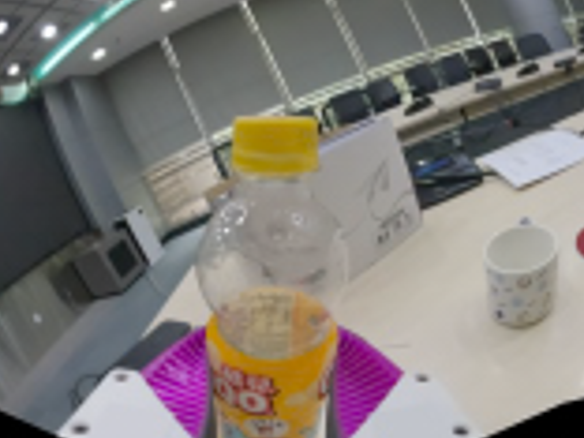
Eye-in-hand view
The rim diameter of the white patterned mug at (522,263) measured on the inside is 0.09 m.
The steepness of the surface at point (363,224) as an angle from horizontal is 87 deg.
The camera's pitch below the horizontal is 17 deg.
